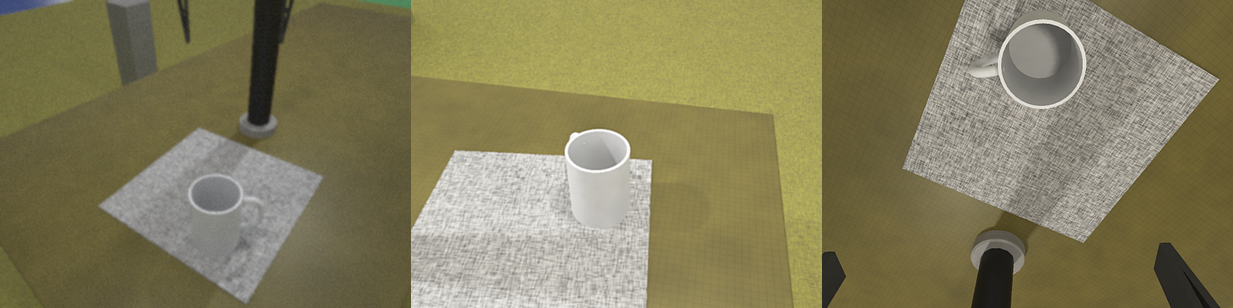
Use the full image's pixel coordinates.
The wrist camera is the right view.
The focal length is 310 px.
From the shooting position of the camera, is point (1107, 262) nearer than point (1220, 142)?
No

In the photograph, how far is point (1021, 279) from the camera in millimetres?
569

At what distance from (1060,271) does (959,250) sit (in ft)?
0.607

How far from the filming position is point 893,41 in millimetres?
370

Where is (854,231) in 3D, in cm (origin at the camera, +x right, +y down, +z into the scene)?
(-29.1, 13.1, 52.0)

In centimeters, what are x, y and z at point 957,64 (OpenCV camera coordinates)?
(-8.5, -11.0, 37.8)

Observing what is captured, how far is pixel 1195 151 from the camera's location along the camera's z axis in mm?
433

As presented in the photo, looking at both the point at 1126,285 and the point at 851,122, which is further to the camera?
the point at 1126,285

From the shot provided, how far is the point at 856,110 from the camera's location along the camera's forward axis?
0.414 meters

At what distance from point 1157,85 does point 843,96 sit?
405 millimetres

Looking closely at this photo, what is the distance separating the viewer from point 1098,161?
441 mm

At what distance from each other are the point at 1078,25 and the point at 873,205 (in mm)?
404

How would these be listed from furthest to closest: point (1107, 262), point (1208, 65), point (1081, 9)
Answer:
point (1107, 262) → point (1208, 65) → point (1081, 9)

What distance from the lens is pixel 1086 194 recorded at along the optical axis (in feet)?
1.540

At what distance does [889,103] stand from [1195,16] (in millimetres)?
388

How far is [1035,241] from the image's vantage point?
20.54 inches

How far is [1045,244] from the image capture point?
1.724ft

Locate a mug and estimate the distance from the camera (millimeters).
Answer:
(1037,61), 371 millimeters
